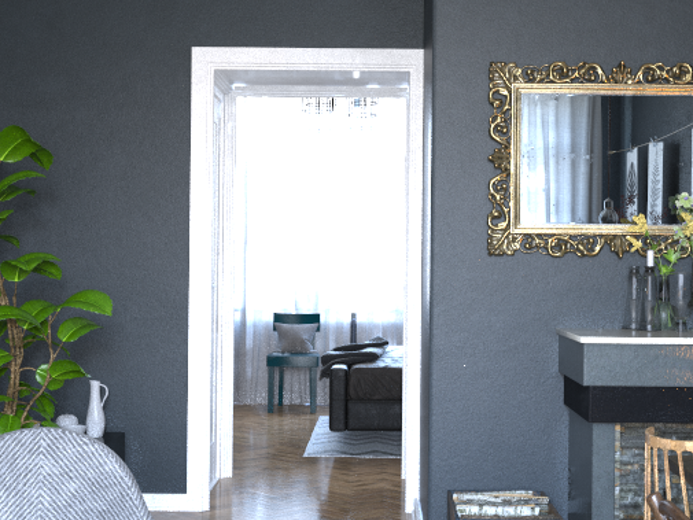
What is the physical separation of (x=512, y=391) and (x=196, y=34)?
246 cm

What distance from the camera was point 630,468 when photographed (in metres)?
4.78

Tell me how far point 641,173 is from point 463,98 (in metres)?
0.77

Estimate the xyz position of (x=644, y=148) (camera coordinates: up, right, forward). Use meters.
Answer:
(0.44, 1.18, 4.81)

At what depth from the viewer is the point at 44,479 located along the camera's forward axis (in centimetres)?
292

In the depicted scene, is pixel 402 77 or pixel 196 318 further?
pixel 402 77

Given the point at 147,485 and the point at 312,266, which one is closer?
the point at 147,485

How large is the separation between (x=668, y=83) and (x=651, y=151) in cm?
28

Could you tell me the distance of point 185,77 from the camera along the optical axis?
237 inches

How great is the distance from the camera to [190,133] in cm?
603

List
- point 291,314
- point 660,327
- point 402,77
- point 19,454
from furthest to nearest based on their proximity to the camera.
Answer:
point 291,314 > point 402,77 > point 660,327 > point 19,454

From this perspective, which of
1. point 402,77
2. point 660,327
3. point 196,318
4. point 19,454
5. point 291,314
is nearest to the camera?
point 19,454

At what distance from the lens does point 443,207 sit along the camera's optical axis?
4851 millimetres

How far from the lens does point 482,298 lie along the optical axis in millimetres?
4846

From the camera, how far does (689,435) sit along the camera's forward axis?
478cm

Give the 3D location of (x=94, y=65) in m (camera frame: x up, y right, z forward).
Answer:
(0.96, -1.25, 6.04)

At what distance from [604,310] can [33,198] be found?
2891 millimetres

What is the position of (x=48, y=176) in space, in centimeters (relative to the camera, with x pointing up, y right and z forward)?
(41, -147, 604)

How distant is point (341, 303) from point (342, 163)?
3.97 ft

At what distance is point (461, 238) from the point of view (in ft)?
15.9

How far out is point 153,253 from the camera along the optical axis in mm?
6030

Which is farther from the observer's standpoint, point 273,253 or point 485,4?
point 273,253

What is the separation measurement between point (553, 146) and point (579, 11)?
55 centimetres
